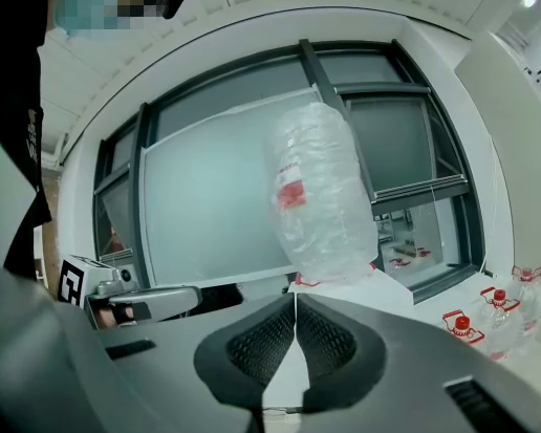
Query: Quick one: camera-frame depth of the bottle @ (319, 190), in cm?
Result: Roughly 34.2cm
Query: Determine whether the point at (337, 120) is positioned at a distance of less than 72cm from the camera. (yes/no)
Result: Yes
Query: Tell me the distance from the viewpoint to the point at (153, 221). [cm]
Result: Roughly 126.3cm
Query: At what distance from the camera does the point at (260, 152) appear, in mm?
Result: Roughly 1086mm
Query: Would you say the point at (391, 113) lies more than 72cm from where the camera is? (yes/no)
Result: Yes
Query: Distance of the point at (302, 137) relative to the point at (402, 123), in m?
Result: Roughly 1.254m
